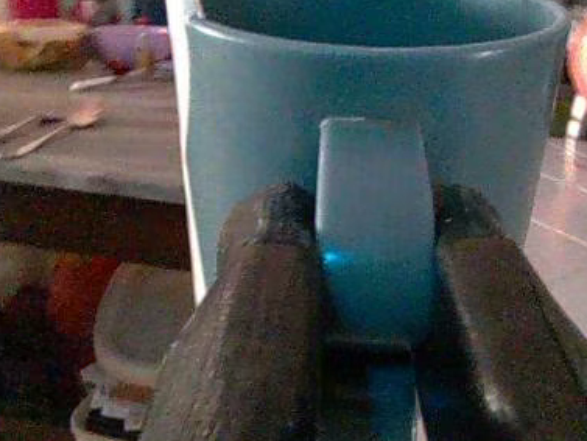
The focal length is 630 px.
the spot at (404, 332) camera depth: 7.5 centimetres
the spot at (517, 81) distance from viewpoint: 10.1 centimetres
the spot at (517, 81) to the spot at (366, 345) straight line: 5.3 centimetres
